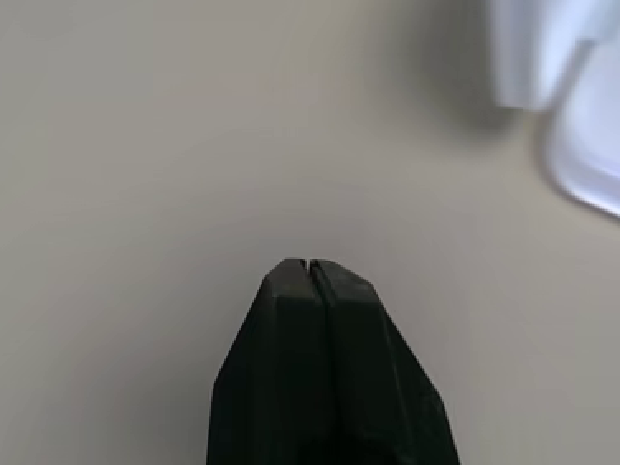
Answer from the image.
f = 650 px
What's the camera depth reading for the point at x=246, y=200?
A: 10.3 cm B: 17.0 cm C: 28.1 cm
Answer:
B
What's the distance to the point at x=169, y=356 from the camera position?
A: 15.9 cm B: 8.5 cm
Answer:
A
What's the straight distance from the point at x=246, y=200 over to the point at x=467, y=267?
A: 2.7 cm B: 1.3 cm C: 5.8 cm
Answer:
C
how far away is the point at x=467, y=267 from the camera in this shot
A: 15.8 cm B: 11.0 cm
Answer:
A
Say how far the point at x=169, y=356 is from the point at x=15, y=295.
A: 4.8 cm B: 2.1 cm C: 3.2 cm
Answer:
A
Depth of the point at x=15, y=295 from the viewer?
A: 16.9 cm B: 11.9 cm
Answer:
A
What's the camera depth reading for the point at x=76, y=378?
A: 1.6 cm B: 3.4 cm C: 16.0 cm D: 7.4 cm
Answer:
C
